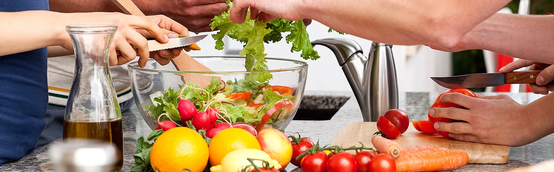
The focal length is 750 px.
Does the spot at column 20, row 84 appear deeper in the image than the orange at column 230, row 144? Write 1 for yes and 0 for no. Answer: 1
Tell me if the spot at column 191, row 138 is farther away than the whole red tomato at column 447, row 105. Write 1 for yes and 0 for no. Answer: 0
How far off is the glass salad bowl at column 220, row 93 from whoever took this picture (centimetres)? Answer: 112.7
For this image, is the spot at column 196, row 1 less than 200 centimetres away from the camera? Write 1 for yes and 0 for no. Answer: 1
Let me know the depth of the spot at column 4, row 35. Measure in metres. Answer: 1.024
